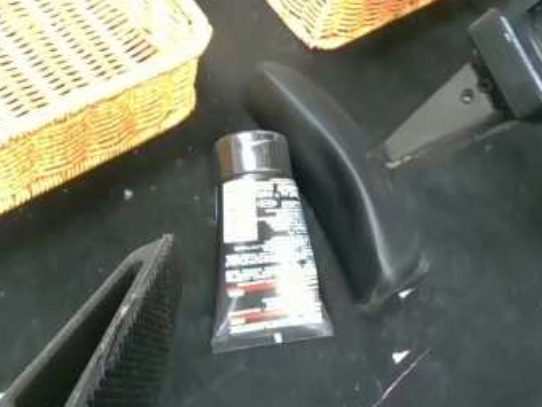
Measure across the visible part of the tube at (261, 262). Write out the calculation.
Real span ≈ 12.9 cm
Edge pixels: (242, 131), (273, 343)
Span in pixels = √((273 - 242)² + (343 - 131)²) = 214 px
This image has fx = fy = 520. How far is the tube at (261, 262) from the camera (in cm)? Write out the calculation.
Depth = focal length × real span / span in pixels = 520 × 12.9 / 214 = 31.3 cm
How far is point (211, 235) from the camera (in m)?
0.331
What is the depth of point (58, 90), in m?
0.331
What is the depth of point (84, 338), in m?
0.089
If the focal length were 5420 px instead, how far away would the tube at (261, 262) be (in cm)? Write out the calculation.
Depth = focal length × real span / span in pixels = 5420 × 12.9 / 214 = 326.7 cm
